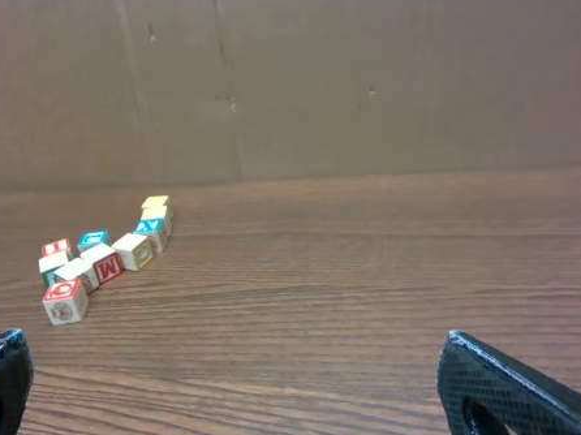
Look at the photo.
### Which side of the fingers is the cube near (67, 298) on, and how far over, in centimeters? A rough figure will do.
16 centimeters to the left.

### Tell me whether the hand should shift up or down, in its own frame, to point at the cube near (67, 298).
Move down.

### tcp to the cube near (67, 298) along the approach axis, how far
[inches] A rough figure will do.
That'd be 10 inches.

